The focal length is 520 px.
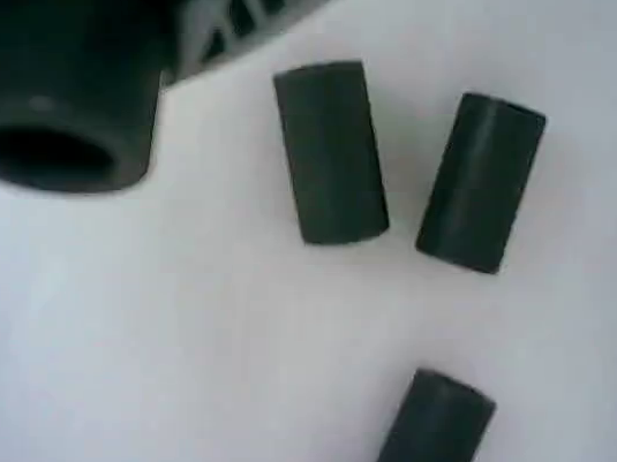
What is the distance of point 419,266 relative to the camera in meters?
0.231

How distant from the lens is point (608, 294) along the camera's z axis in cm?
22.2

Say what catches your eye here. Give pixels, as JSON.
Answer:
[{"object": "sleeve", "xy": [53, 111]}]

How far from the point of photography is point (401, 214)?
23.5cm

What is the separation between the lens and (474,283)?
0.228 m

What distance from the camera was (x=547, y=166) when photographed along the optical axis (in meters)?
0.232

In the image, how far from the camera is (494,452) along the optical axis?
0.215 metres

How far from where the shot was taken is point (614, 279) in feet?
0.730

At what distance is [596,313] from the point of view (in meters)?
0.221
